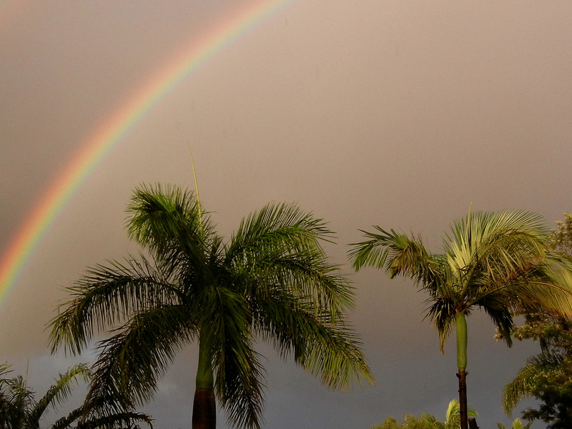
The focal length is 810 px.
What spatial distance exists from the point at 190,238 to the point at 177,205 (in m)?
0.75

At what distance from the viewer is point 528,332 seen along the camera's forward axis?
2993 cm

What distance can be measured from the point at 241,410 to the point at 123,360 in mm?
2750

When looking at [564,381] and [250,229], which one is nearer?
[250,229]

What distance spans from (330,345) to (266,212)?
9.96 feet

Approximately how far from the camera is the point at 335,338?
16.3 m

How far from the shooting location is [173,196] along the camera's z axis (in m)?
16.3

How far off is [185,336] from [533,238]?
6.98 meters

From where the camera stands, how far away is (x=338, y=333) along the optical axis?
53.9ft

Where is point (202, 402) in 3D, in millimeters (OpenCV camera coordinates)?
(-1627, 3684, 15530)

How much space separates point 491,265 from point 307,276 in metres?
3.65

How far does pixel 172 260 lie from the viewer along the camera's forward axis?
16364 mm

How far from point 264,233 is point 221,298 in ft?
7.19

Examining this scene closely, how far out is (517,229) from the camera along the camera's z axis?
1538 centimetres

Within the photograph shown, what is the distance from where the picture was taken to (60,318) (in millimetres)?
15989

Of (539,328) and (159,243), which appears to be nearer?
(159,243)

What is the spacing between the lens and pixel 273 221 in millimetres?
16802

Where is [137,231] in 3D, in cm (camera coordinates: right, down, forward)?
(-305, 34, 1640)

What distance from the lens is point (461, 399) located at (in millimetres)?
14674

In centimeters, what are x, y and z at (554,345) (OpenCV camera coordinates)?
(988, 487, 3033)

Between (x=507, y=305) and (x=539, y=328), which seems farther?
(x=539, y=328)
